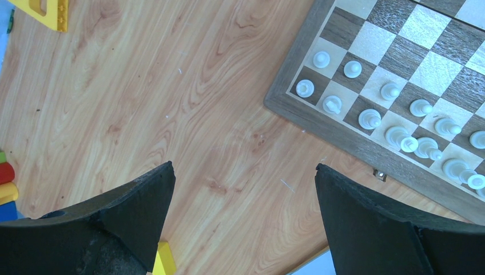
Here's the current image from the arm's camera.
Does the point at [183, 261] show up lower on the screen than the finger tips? yes
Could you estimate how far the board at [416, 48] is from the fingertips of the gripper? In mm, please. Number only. 195
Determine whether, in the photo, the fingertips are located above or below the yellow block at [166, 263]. above
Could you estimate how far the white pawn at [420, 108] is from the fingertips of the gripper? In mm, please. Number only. 172
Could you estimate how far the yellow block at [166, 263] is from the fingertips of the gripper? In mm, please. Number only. 303
